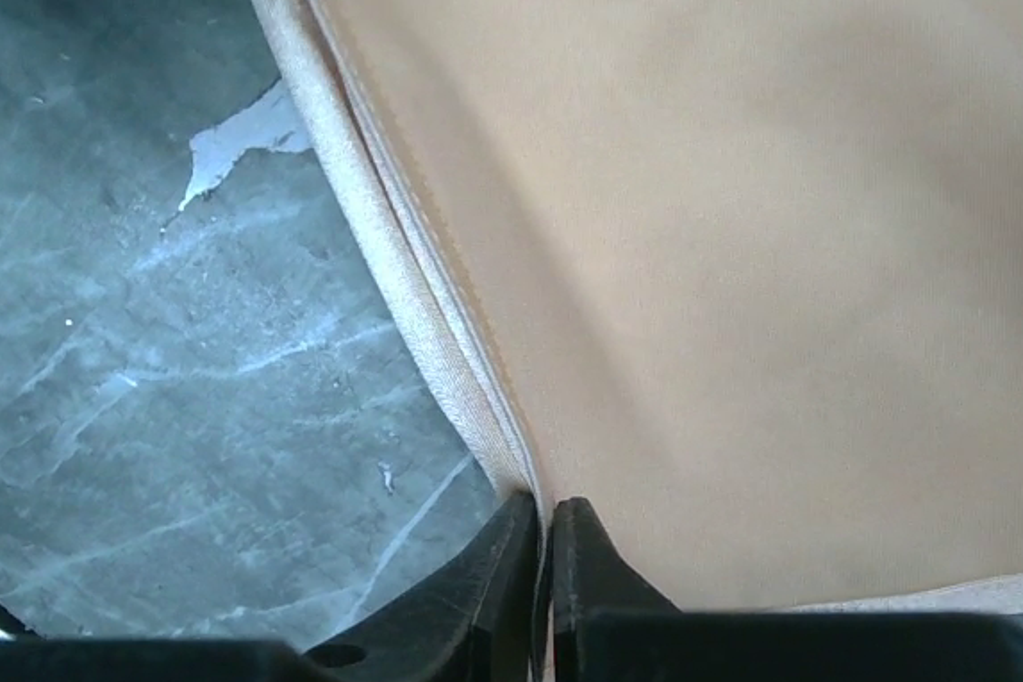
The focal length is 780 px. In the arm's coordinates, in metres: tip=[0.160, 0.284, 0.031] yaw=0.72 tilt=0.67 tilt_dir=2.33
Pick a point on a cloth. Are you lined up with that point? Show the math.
Cloth: pixel (845, 259)
Going straight down, the gripper lands at: (555, 482)
Error right in the image ~ 0.061 m
Error up in the image ~ 0.048 m
Image right, in the arm's axes = (cos(yaw), sin(yaw)) = (cos(0.72), sin(0.72)) = (0.752, 0.659)
Image up, in the arm's axes = (-sin(yaw), cos(yaw)) = (-0.659, 0.752)
Move = error right * image right + error up * image up = 0.061 * (0.752, 0.659) + 0.048 * (-0.659, 0.752) = (0.014, 0.076) m
New position = tip + move = (0.160, 0.284) + (0.014, 0.076) = (0.174, 0.360) m
Length of the move = sqrt(0.014**2 + 0.076**2) = 0.077 m
Lined up (within 0.02 m)? 0.077 >= 0.02, so no
